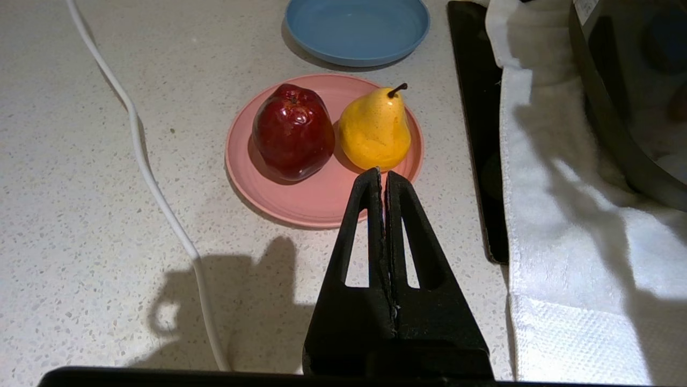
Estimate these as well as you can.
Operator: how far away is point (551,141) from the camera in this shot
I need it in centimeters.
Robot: 38.9
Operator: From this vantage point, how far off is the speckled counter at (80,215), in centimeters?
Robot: 32.6
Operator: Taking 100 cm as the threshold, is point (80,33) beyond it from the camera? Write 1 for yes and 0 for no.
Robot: 0
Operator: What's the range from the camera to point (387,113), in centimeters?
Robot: 29.9
